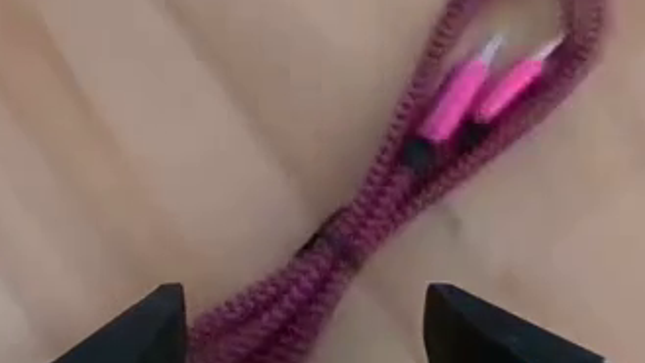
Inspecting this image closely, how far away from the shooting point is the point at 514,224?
139 millimetres

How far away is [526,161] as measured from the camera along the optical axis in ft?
0.467

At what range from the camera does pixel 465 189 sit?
0.455 ft

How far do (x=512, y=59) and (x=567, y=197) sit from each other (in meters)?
0.032

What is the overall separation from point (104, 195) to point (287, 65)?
4.7 cm

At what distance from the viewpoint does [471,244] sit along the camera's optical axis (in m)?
0.137

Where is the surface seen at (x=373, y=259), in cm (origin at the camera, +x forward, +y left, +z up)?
(13.3, -1.0, -1.6)

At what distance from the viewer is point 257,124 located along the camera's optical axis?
0.437ft

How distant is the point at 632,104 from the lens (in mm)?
149

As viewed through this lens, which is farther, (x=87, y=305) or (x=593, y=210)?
(x=593, y=210)

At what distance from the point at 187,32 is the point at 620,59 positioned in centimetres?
9.7

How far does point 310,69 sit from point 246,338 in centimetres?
5.8

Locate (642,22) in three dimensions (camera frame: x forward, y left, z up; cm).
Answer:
(15.3, -7.2, 3.6)

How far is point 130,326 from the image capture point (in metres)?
0.082

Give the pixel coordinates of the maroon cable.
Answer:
(418, 177)

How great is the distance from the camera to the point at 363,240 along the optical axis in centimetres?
12.7
